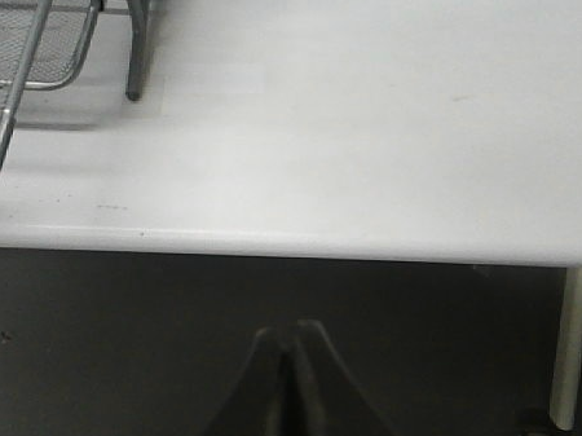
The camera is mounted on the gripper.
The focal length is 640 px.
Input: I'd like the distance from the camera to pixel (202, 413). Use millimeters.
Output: 1116 mm
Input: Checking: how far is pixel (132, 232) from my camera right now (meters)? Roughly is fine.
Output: 0.43 m
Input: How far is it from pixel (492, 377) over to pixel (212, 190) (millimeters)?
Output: 837 mm
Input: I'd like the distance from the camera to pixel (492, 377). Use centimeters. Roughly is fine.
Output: 112 cm
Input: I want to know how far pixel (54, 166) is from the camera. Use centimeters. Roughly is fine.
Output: 45 cm
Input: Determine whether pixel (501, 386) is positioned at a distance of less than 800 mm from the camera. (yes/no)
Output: No
